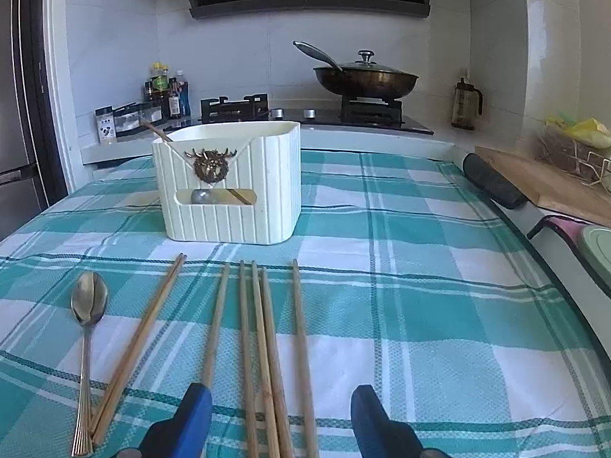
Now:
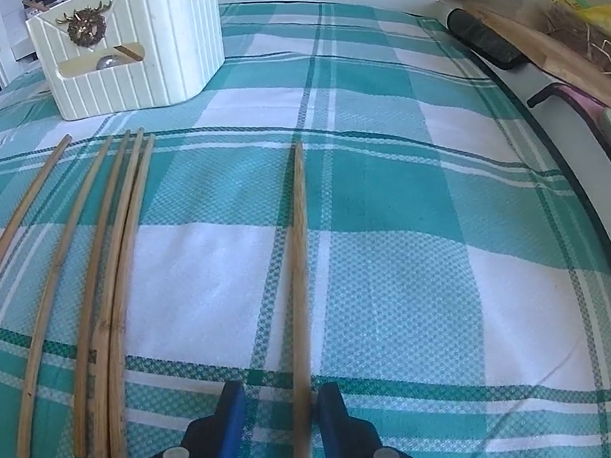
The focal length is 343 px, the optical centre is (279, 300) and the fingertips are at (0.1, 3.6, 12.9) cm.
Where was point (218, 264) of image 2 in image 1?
[341, 361]
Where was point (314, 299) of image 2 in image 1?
[405, 381]
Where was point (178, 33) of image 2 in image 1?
[283, 187]
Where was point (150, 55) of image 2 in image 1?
[261, 202]
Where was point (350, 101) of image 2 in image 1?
[403, 250]
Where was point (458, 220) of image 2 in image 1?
[484, 330]
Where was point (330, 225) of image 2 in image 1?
[406, 338]
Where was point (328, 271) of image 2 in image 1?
[410, 365]
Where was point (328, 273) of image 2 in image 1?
[410, 366]
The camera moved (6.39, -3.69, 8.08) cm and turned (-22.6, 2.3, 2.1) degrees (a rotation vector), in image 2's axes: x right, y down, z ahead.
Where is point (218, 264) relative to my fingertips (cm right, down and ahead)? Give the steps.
Same point in image 1: (341, 361)
Lens distortion: small
Corrected for the turn = (341, 361) rotated by (22.6, -2.3, -2.1) degrees = (327, 222)
Shift in x = 327 - 218 = 109 px
Pixels from centre = 327 - 279 = 48 px
Depth = (focal length · move right - pixels from centre · move ahead) / shift = (343 · 6.39 - 48 · 8.08) / 109 = (2191.77 - 387.84) / 109 = 1803.93 / 109 = 16.5 cm
Right of the camera = (x - centre x) · depth / focal length = (218 - 279) · 16.5 / 343 = -2.9 cm
Down from the camera = (y - centre y) · depth / focal length = (264 - 300) · 16.5 / 343 = -1.7 cm
From the fingertips = (right, down, depth) - fingertips = (-2.9, -1.7, 16.5) - (0.1, 3.6, 12.9) = (-3.0, -5.3, 3.6) cm
Between the fingers? no
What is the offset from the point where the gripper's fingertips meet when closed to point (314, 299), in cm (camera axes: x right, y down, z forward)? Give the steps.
Same point in image 1: (405, 381)
Lens distortion: too large to triangulate
Estimated depth ≈ 15.0 cm
Right of the camera = (x - centre x) · depth / focal length = (314 - 279) · 15.0 / 343 = 1.5 cm
Down from the camera = (y - centre y) · depth / focal length = (299 - 300) · 15.0 / 343 = 0.0 cm
From the fingertips = (right, down, depth) - fingertips = (1.5, 0.0, 15.0) - (0.1, 3.6, 12.9) = (1.4, -3.6, 2.1) cm
Between the fingers? no
